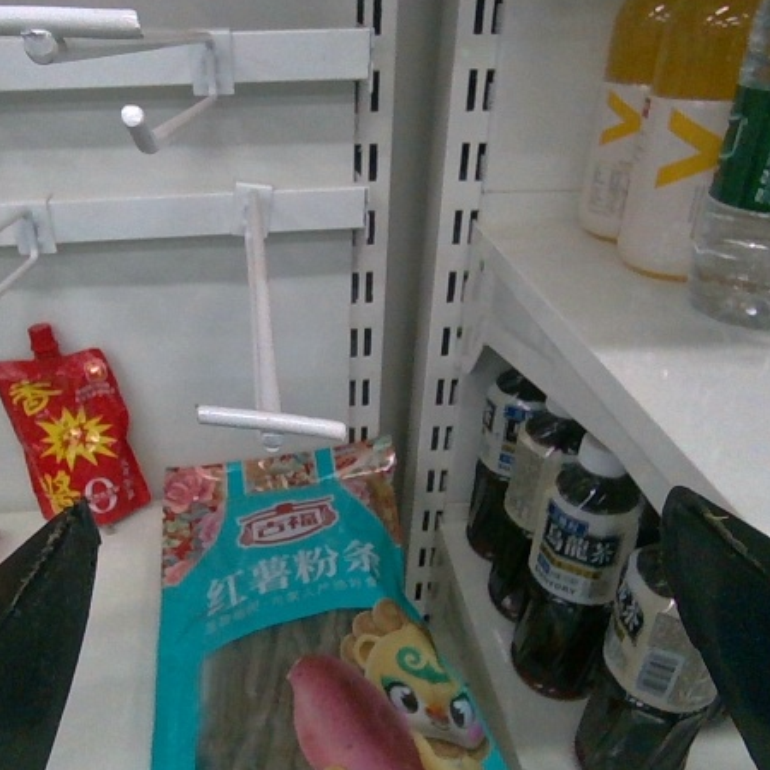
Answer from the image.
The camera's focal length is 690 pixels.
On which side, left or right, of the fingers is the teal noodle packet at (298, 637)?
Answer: left
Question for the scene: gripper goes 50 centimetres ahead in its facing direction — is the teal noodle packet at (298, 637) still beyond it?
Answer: no
